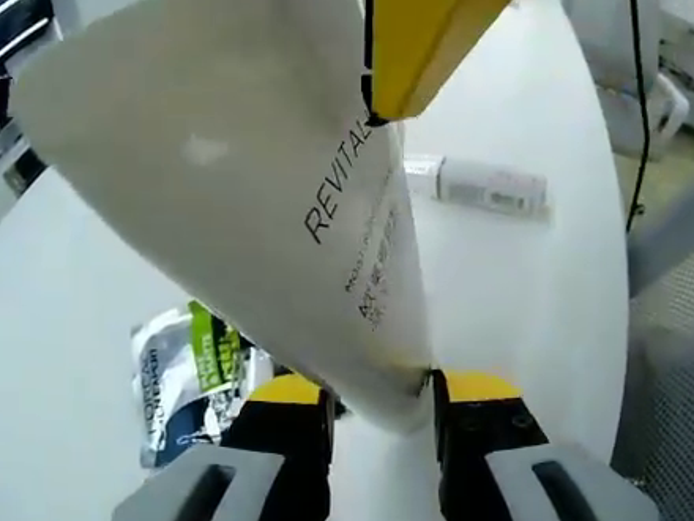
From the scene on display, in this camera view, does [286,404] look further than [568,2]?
No

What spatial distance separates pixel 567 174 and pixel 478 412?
262mm

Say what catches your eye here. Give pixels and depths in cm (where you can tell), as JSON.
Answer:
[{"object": "small white box", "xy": [491, 187], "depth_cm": 22.3}, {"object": "table", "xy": [499, 281], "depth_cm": 20.3}, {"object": "white tube", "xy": [264, 155]}]

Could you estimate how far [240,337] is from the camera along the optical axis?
8.41 inches

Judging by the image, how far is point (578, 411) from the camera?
14.0 cm

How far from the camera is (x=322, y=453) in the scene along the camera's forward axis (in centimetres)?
7.5

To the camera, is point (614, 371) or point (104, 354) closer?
point (614, 371)

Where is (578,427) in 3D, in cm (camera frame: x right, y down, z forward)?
(12.3, 9.6, 13.4)

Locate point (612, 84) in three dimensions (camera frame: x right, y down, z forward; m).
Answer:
(1.125, -0.723, 0.934)

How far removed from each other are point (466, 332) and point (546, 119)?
27.8cm

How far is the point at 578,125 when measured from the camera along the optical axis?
11.31 inches

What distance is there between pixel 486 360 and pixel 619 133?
1171mm

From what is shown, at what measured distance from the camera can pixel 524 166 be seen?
0.264m

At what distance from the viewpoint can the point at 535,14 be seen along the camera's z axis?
640 millimetres

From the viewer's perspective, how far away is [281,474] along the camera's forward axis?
0.061m

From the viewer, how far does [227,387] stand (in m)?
0.193

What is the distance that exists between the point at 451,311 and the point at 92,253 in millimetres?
390

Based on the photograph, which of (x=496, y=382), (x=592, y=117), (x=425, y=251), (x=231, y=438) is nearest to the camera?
(x=231, y=438)
